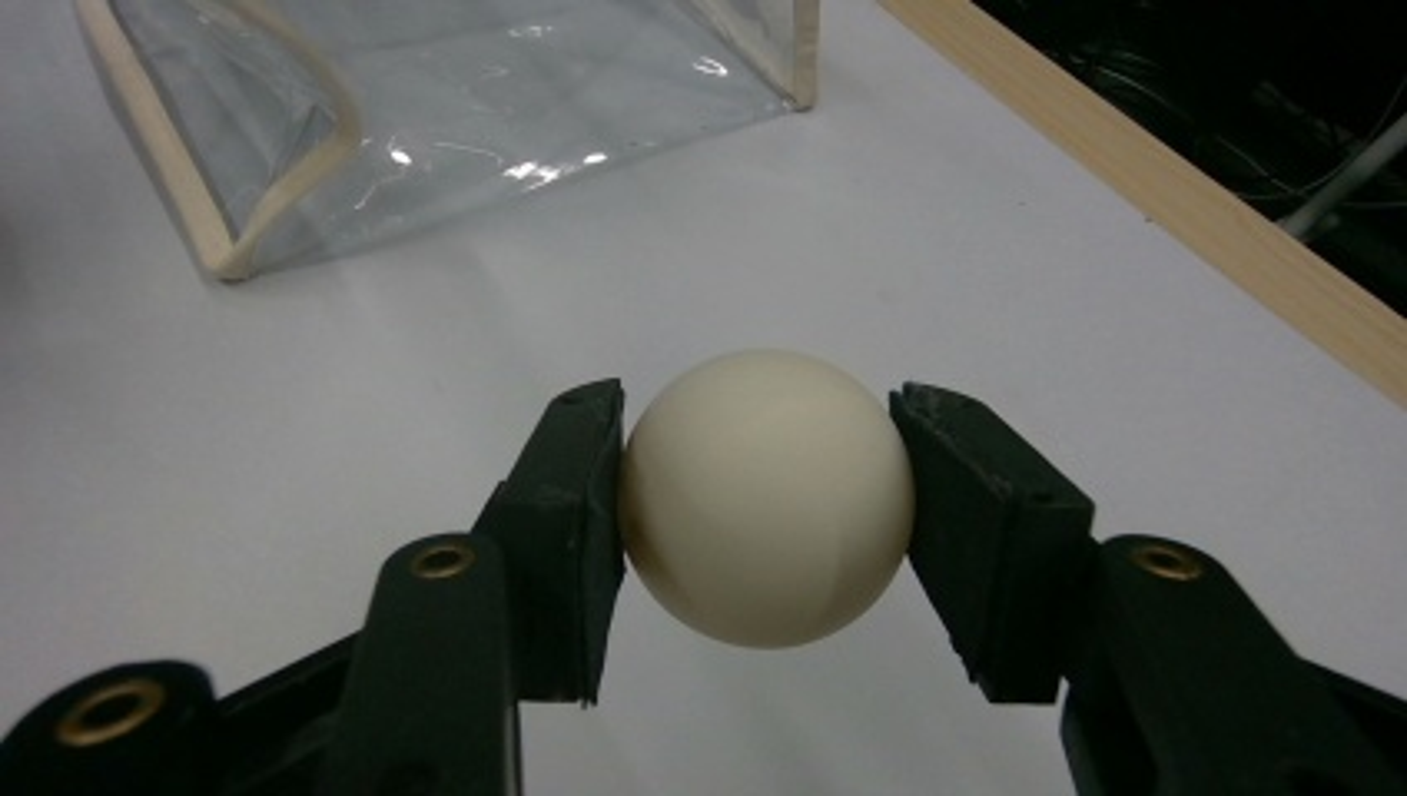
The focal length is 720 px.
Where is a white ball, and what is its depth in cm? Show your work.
Pixel: (764, 472)
Endpoints: (622, 499), (910, 499)
Span in pixels = 910 - 622 = 288 px
Real span: about 3.4 cm
Distance = focal length * real span / span in pixels = 720 * 3.4 / 288 = 8.5 cm
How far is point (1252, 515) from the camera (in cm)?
23.3
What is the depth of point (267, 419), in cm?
20.6
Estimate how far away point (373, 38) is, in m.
0.310
